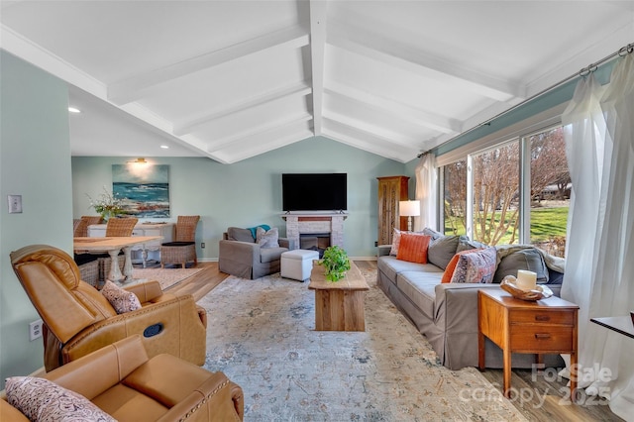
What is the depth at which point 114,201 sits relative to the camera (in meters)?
5.45

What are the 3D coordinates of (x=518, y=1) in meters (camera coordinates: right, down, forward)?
(1.26, -1.31, 1.61)

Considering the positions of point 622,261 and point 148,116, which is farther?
point 148,116

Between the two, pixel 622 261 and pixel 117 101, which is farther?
pixel 117 101

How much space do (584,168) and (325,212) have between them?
14.0 ft

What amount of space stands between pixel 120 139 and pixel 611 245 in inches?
234

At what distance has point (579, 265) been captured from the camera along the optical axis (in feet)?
6.04

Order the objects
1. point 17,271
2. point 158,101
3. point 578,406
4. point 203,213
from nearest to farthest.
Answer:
point 17,271 → point 578,406 → point 158,101 → point 203,213

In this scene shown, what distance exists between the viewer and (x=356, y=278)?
8.99 ft

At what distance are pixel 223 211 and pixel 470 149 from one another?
195 inches

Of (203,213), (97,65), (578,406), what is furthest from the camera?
(203,213)

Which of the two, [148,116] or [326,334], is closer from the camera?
[326,334]

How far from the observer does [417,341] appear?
2344 mm

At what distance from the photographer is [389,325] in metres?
2.66

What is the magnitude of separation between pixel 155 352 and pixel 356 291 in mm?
1683

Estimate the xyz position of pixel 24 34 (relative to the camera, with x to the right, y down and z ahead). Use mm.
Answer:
(-1924, -1162, 1688)

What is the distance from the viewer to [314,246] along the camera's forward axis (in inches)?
229

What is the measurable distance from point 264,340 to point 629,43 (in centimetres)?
338

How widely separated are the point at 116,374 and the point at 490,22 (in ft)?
10.0

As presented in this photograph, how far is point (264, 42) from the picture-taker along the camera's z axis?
7.42 feet

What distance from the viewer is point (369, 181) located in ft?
19.4

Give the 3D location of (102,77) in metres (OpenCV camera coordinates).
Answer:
(-1.89, -1.18, 2.27)

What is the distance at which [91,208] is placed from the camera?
5797mm
